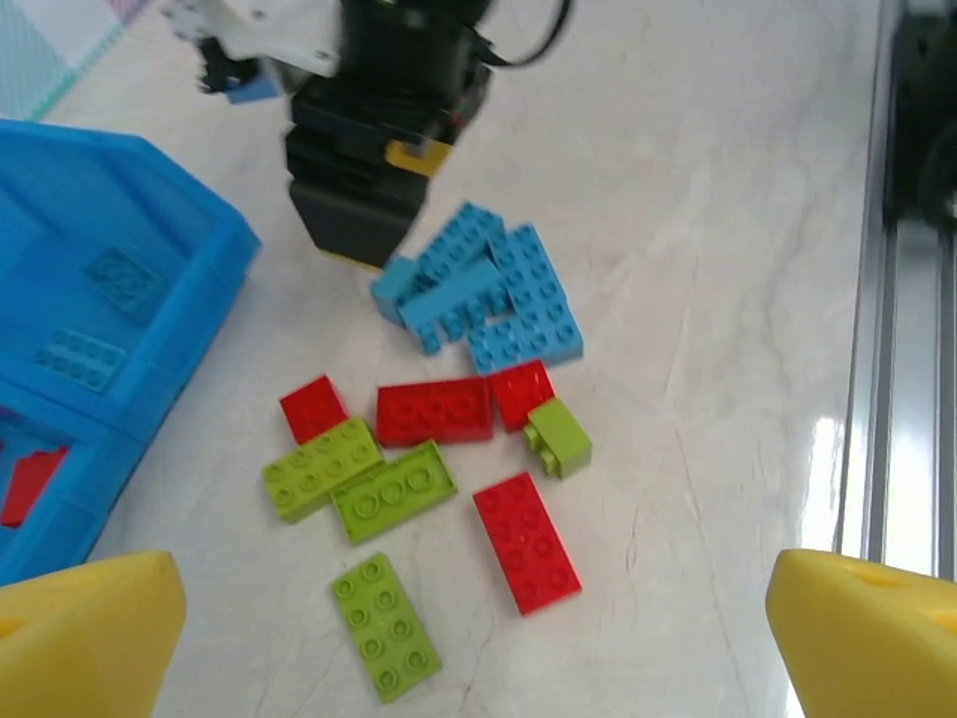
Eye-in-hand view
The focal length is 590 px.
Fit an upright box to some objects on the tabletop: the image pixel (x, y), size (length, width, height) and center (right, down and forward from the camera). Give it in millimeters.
- green toy brick: [552, 433]; [33, 26, 32]; [41, 46, 313] mm

